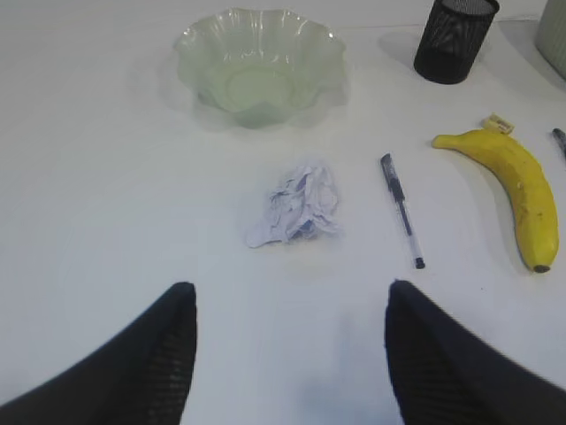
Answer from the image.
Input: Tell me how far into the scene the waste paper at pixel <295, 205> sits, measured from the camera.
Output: The picture puts the waste paper at pixel <295, 205> at a depth of 43.1 cm.
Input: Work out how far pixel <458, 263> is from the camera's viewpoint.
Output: Relative to the camera, pixel <458, 263> sits at a depth of 43.5 cm.
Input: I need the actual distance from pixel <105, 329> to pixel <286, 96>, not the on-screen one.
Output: The direct distance between pixel <105, 329> and pixel <286, 96> works out to 35.5 cm.
